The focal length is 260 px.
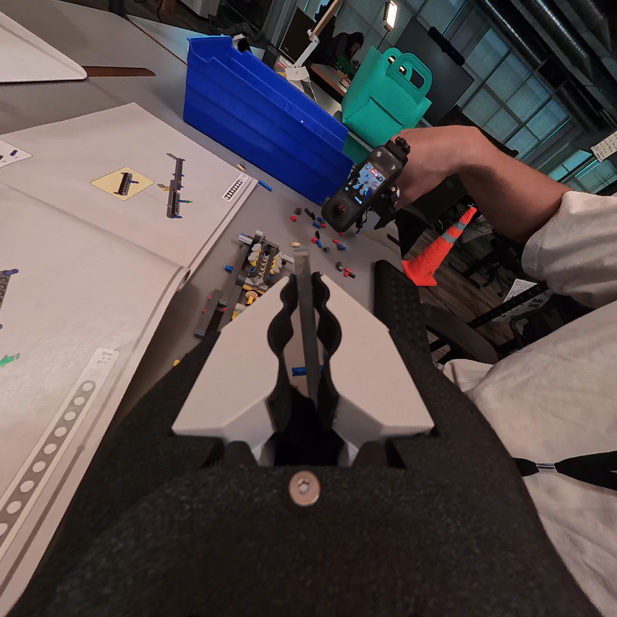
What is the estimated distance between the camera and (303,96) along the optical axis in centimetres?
53.6

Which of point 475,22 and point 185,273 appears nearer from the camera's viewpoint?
point 185,273

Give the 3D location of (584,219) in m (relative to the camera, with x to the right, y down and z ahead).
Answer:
(0.368, -0.120, 0.346)

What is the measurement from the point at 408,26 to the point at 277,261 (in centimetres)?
713.0

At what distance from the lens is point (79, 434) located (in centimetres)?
14.1

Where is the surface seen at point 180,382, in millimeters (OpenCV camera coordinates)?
(-37, 22, 76)

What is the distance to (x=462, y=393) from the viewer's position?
0.074 m

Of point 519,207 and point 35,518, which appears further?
point 519,207

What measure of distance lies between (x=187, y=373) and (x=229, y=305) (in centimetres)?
17.2

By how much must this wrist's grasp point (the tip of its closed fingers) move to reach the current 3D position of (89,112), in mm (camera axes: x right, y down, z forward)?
(-262, -220, 157)

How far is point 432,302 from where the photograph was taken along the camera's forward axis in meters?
2.324

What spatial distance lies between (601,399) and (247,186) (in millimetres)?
485

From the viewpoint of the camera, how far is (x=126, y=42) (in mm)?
476

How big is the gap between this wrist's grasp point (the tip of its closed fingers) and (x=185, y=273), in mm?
119

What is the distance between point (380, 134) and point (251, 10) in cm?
582.6

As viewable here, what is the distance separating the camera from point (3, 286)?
0.161 meters

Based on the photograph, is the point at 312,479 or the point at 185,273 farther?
the point at 185,273

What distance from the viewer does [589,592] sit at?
19.6 centimetres

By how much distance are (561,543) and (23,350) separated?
42.4cm

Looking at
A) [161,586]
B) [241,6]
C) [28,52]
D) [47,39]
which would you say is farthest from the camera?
[241,6]

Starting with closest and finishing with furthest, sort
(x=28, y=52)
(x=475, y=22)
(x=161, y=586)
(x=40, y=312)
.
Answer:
(x=161, y=586)
(x=40, y=312)
(x=28, y=52)
(x=475, y=22)

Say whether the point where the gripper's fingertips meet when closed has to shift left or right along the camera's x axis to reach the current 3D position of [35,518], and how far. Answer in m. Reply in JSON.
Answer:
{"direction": "left", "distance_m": 0.129}

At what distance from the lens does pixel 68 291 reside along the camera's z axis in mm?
174

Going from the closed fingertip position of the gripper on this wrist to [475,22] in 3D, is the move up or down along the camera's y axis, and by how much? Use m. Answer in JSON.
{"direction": "up", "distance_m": 5.362}

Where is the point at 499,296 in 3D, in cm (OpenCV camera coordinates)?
(263.1, -16.6, 356.5)

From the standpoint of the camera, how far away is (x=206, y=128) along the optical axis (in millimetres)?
423

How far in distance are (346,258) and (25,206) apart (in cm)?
37.2
